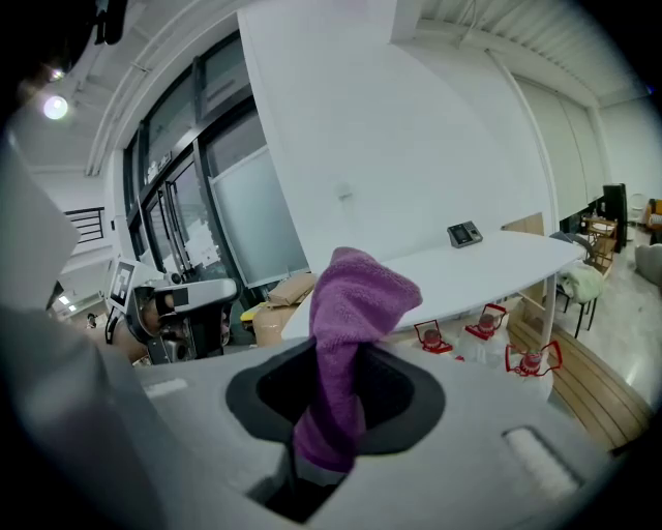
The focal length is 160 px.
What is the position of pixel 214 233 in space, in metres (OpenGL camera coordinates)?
(-1.256, 0.305, -1.419)

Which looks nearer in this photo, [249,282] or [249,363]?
[249,363]

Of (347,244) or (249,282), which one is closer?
(347,244)

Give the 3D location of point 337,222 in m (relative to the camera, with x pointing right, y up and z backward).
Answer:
(0.032, 0.260, -0.995)

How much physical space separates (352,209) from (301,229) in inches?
14.07

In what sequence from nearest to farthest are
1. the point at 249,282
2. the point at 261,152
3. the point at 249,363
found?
the point at 249,363
the point at 261,152
the point at 249,282

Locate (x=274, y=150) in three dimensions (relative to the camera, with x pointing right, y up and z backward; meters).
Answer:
(-0.401, 0.770, -0.910)

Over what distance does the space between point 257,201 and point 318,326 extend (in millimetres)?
1584

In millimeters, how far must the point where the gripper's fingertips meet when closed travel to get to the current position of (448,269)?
652

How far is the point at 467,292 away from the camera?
378 millimetres

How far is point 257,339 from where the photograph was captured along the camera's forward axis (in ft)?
2.867

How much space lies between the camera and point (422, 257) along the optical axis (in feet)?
2.575

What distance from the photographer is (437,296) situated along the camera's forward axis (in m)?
0.433

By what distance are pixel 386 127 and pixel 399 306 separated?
46.26 inches

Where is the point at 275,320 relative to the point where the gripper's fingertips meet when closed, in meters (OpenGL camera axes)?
(-0.323, -0.284, -0.737)

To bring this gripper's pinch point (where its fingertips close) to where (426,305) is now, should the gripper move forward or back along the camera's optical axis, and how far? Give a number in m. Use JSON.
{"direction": "forward", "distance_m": 0.309}

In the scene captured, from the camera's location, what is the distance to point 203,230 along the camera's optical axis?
4.953 ft

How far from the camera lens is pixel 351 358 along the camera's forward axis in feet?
0.291

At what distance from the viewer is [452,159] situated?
0.777m

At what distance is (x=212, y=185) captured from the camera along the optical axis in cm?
138.5

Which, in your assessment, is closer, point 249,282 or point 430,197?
point 430,197

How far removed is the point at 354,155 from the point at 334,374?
43.13 inches

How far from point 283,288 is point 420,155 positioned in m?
1.216

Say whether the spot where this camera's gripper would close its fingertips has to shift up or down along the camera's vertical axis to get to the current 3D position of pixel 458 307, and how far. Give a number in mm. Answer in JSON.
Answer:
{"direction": "down", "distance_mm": 69}

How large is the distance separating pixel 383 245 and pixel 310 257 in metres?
0.491

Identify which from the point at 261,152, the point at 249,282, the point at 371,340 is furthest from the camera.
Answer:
the point at 249,282

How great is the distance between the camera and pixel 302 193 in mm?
970
